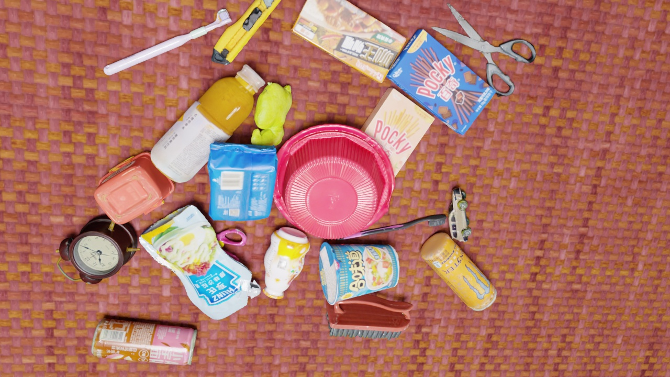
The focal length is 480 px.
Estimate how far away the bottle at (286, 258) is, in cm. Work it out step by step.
Endpoints: (294, 228), (271, 298)
Real span ~ 11.5 cm
Apparent span = sqrt((294 - 271)**2 + (298 - 228)**2) = 74 px
Distance from the camera = focal length * real span / apparent span = 480 * 11.5 / 74 = 74.6 cm
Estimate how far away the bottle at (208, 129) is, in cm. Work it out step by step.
Endpoints: (255, 71), (162, 173)
Real span ~ 19.4 cm
Apparent span = sqrt((255 - 162)**2 + (173 - 71)**2) = 138 px
Distance from the camera = focal length * real span / apparent span = 480 * 19.4 / 138 = 67.5 cm
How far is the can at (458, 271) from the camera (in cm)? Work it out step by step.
Endpoints: (428, 238), (490, 305)
Real span ~ 15.5 cm
Apparent span = sqrt((490 - 428)**2 + (305 - 238)**2) = 91 px
Distance from the camera = focal length * real span / apparent span = 480 * 15.5 / 91 = 81.8 cm
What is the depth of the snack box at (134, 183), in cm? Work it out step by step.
Endpoints: (105, 213), (159, 170)
Real span ~ 9.8 cm
Apparent span = sqrt((159 - 105)**2 + (213 - 170)**2) = 69 px
Distance from the camera = focal length * real span / apparent span = 480 * 9.8 / 69 = 68.2 cm
